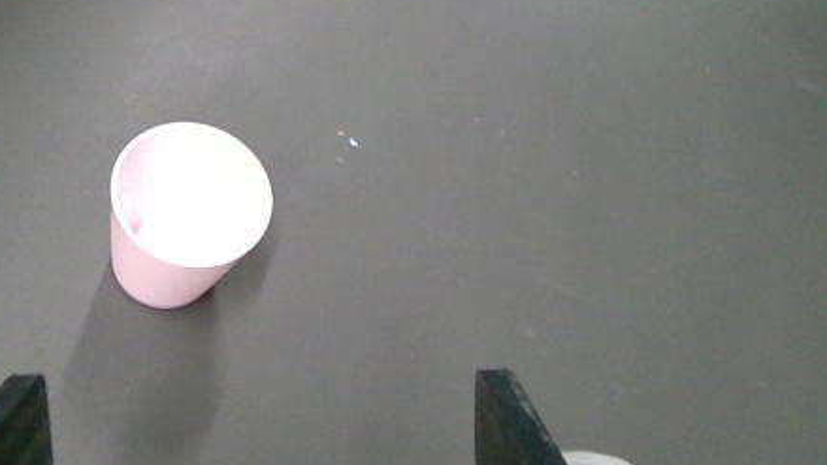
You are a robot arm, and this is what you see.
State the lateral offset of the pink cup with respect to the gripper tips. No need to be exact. left: 5cm
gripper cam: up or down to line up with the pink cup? up
